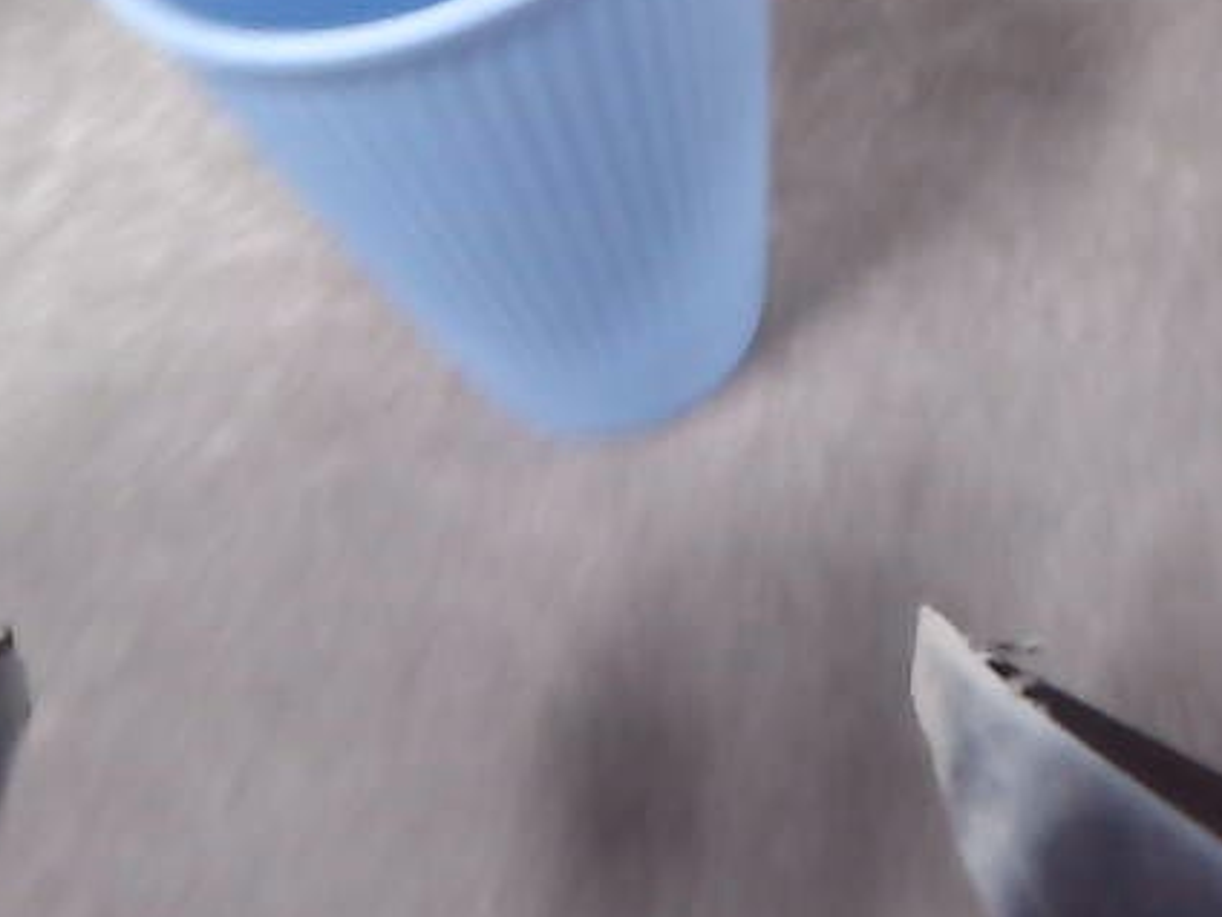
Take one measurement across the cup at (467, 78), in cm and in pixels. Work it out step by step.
Real span ≈ 7.4 cm
Edges: (193, 77), (767, 81)
Apparent span = √((767 − 193)² + (81 − 77)²) = 574 px
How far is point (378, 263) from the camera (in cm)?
18.2
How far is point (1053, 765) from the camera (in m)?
0.109
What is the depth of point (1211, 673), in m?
0.178
